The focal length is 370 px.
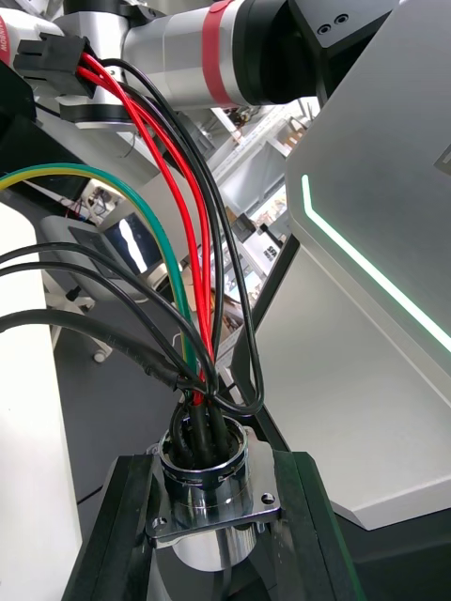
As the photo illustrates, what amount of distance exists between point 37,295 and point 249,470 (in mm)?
719

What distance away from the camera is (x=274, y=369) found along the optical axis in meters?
0.218

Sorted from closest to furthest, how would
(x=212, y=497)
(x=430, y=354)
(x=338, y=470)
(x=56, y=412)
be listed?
(x=212, y=497), (x=430, y=354), (x=338, y=470), (x=56, y=412)

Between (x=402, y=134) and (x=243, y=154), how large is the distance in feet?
8.757

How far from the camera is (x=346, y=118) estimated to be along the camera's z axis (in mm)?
185

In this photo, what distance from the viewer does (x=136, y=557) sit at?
0.254 ft

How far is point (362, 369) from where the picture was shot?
173mm

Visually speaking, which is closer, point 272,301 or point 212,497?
point 212,497

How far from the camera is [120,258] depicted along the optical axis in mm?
1833

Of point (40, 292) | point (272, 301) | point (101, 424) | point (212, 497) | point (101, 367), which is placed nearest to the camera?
point (212, 497)

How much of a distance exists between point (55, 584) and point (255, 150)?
2666 mm

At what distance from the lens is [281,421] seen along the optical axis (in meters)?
0.208

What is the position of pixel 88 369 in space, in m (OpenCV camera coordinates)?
(-0.671, 0.355, 1.849)

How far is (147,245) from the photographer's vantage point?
1.861m

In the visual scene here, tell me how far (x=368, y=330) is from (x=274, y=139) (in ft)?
8.810

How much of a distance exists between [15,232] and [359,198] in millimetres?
825

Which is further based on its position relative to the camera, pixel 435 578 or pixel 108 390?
pixel 108 390

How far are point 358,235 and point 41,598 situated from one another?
46.5cm

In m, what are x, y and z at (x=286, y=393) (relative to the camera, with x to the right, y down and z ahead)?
(0.036, 0.054, 0.209)

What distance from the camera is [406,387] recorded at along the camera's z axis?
15.5 centimetres

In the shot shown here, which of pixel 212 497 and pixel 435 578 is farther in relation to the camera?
pixel 435 578

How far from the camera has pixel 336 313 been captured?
0.187 meters

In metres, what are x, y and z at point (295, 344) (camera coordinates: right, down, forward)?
(0.041, 0.025, 0.208)
